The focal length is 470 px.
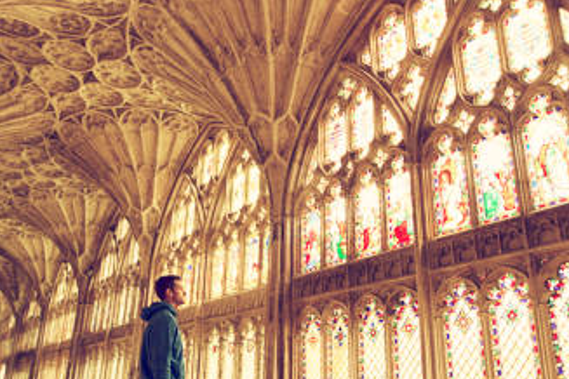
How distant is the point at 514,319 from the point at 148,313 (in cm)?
434

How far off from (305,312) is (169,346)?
4462mm

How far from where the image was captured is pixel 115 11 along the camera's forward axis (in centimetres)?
1019

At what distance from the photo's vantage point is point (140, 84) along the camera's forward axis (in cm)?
1229

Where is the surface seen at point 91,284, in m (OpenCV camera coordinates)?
(-7.72, 3.89, 18.88)

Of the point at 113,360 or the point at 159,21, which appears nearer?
the point at 159,21

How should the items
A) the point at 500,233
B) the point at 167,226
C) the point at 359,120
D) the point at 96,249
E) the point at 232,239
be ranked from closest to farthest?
the point at 500,233, the point at 359,120, the point at 232,239, the point at 167,226, the point at 96,249

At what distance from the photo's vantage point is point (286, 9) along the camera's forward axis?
32.0 ft

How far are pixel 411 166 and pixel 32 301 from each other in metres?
26.2

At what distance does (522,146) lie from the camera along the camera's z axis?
6.27 metres

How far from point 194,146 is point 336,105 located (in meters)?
5.66

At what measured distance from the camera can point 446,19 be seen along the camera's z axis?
805cm

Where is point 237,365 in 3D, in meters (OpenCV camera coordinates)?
(-1.01, 3.86, 9.83)

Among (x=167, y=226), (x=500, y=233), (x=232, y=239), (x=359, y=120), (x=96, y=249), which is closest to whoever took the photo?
(x=500, y=233)

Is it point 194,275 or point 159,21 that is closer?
point 159,21

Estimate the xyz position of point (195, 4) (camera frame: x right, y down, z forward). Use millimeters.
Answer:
(-1763, -3694, 10068)

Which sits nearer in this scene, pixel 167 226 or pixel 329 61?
pixel 329 61

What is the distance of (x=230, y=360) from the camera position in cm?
1017

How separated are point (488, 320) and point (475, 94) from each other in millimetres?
3449

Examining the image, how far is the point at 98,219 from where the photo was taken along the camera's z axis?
19286mm

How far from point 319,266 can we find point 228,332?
3.20 meters

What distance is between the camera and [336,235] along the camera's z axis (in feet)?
28.4

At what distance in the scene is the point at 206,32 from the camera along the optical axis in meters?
10.5
